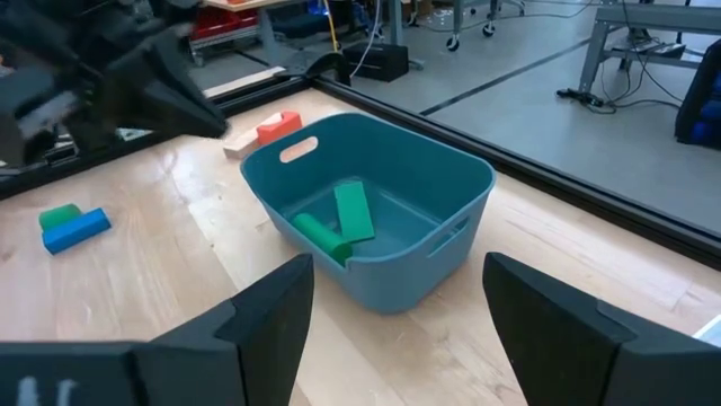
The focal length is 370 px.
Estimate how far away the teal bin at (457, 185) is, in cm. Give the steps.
True span ≈ 21.4 cm
Opposite edges: (242, 161), (468, 250)
Span in pixels = √((468 - 242)² + (250 - 161)²) = 243 px
Distance = focal length · true span / span in pixels = 370 · 21.4 / 243 = 32.6 cm
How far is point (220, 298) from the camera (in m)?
0.31
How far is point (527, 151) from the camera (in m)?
1.96
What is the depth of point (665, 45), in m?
2.18
